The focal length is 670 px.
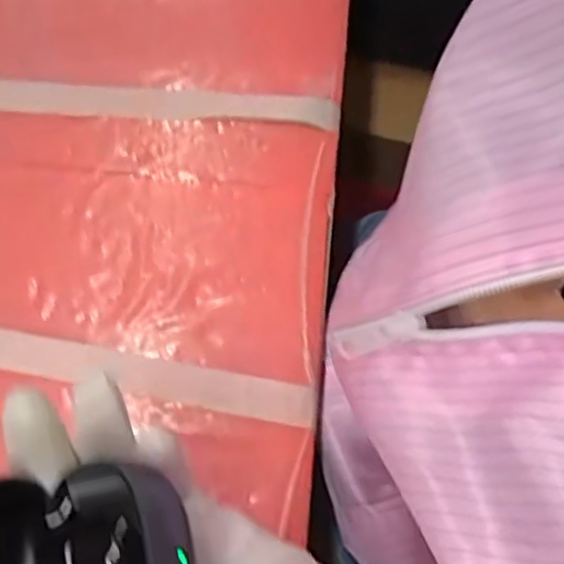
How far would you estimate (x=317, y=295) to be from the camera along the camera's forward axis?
335mm

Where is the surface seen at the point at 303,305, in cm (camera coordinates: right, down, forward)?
(1.0, 1.2, 33.2)

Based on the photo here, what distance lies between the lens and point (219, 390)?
0.312 m

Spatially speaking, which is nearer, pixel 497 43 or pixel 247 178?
pixel 497 43

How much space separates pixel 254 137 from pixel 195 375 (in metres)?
0.134

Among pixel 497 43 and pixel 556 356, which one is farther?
pixel 497 43

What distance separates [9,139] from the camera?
35.1 cm

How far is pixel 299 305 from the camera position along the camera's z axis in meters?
0.331

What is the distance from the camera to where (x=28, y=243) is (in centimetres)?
33.2

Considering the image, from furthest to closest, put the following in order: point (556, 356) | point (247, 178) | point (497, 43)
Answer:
1. point (247, 178)
2. point (497, 43)
3. point (556, 356)

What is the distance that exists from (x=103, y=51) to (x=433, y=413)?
27.5cm

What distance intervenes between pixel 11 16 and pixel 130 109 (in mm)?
90

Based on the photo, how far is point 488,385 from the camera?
0.214m

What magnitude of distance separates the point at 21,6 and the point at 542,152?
0.301m

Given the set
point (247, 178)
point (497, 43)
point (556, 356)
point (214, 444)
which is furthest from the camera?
point (247, 178)

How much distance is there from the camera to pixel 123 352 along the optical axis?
1.030ft

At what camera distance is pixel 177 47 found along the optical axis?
38.2 cm

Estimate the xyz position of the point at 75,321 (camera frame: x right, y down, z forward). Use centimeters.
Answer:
(-10.1, 1.9, 31.8)

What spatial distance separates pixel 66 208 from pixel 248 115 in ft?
0.360

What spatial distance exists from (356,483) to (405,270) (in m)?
0.143

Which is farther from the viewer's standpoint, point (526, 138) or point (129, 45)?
point (129, 45)

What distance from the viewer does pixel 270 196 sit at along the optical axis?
35.1 centimetres

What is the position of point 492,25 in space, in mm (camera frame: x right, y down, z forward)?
(65, -80, 219)
